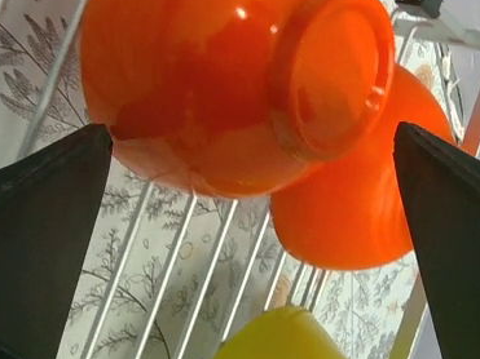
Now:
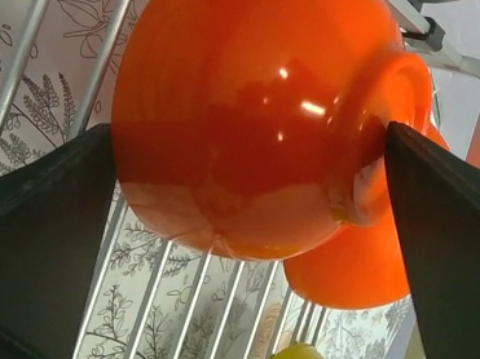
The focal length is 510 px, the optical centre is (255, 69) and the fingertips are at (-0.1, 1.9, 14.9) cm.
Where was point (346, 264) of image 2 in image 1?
[328, 213]
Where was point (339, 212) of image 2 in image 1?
[290, 145]
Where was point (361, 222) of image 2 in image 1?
[317, 157]
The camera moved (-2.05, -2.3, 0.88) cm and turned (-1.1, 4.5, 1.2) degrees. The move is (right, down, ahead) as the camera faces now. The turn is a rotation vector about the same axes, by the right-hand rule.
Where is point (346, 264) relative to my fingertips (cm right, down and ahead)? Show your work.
Match in image 1: (328, 213)
Lens distortion: small
Without the rotation = (328, 213) rotated by (1.1, -4.5, -1.2) degrees = (290, 200)
Disparity in y = 200 − 264 = -64 px
Pixels from centre = 200 − 69 = 131 px
Depth = (focal length × move down − pixels from centre × move ahead) / disparity = (510 × (-2.3) − 131 × 0.88) / (-64) = (-1173 − 115.28) / (-64) = -1288.28 / (-64) = 20.1 cm
Right of the camera = (x − centre x) × depth / focal length = (346 − 255) × 20.1 / 510 = 3.6 cm
Down from the camera = (y − centre y) × depth / focal length = (264 − 69) × 20.1 / 510 = 7.7 cm
Offset = (right, down, depth) − fingertips = (3.6, 7.7, 20.1) − (-0.1, 1.9, 14.9) = (3.7, 5.8, 5.2) cm
Between the fingers? no
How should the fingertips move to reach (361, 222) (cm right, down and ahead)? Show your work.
Match in image 1: (317, 157)
Lens distortion: small
Without the rotation = (317, 157) rotated by (1.1, -4.5, -1.2) degrees = (278, 146)
Disparity in x = 278 − 361 = -83 px
Pixels from centre = 278 − 255 = 23 px
Depth = (focal length × move right − pixels from centre × move ahead) / disparity = (510 × (-2.05) − 23 × 0.88) / (-83) = (-1045.5 − 20.24) / (-83) = -1065.74 / (-83) = 12.8 cm
Right of the camera = (x − centre x) × depth / focal length = (361 − 255) × 12.8 / 510 = 2.7 cm
Down from the camera = (y − centre y) × depth / focal length = (222 − 69) × 12.8 / 510 = 3.8 cm
Offset = (right, down, depth) − fingertips = (2.7, 3.8, 12.8) − (-0.1, 1.9, 14.9) = (2.8, 1.9, -2.1) cm
Between the fingers? maybe
